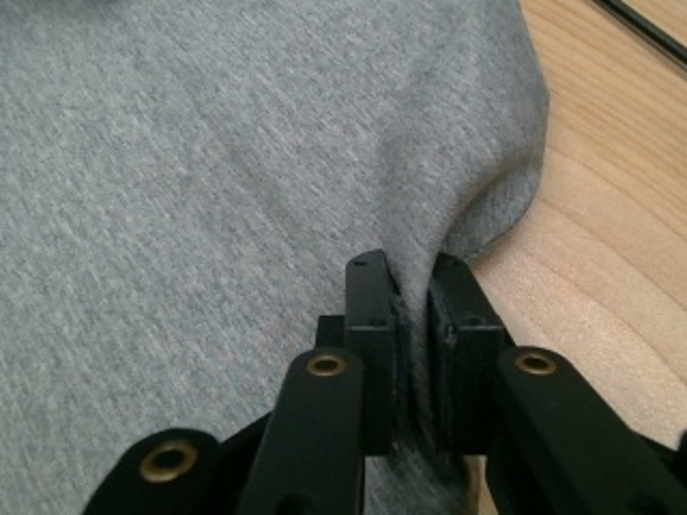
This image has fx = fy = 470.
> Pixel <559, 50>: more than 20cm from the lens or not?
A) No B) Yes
A)
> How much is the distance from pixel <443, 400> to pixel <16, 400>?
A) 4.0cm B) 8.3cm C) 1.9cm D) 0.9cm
B)
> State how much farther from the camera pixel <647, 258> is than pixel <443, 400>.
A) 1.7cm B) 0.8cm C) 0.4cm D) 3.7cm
D)
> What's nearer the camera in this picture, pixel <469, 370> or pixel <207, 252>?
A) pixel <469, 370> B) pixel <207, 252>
A)
